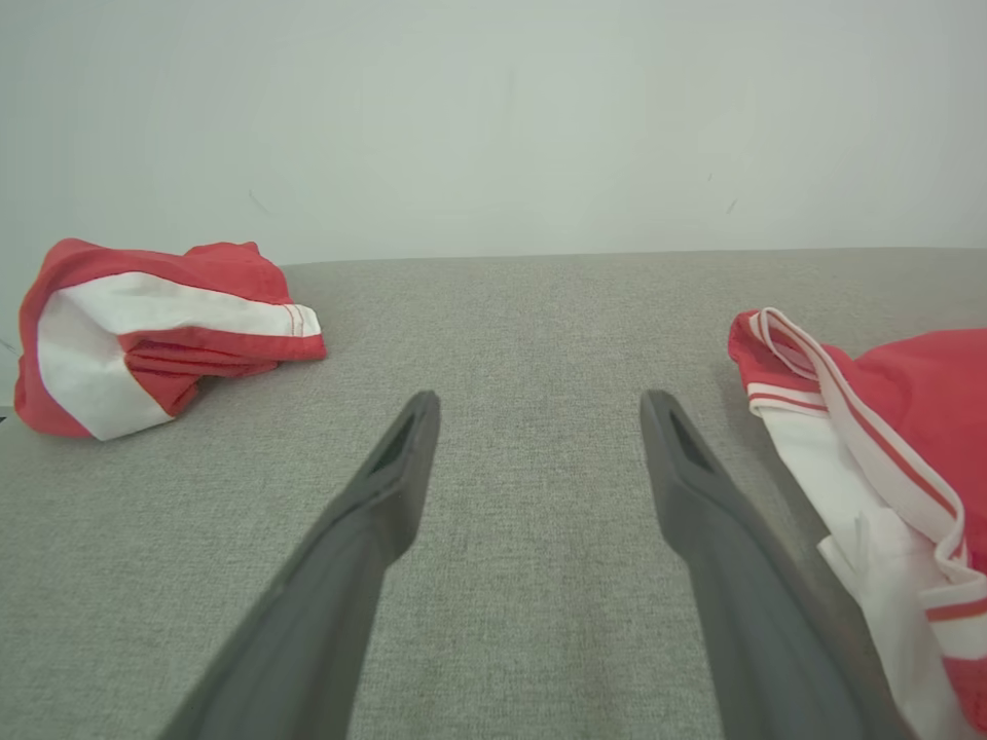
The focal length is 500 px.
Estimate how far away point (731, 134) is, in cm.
57.3
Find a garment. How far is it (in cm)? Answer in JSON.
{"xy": [143, 320], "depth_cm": 24.5}
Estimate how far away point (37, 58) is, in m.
0.521
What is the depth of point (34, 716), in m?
0.161
